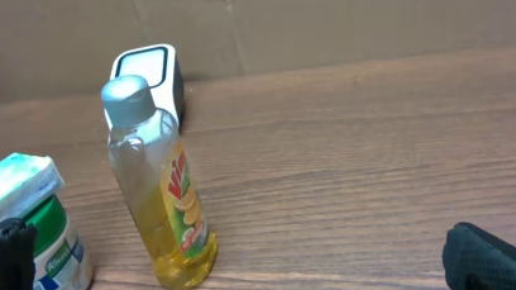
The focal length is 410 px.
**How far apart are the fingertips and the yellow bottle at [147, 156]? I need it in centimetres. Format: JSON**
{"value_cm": 18.7}

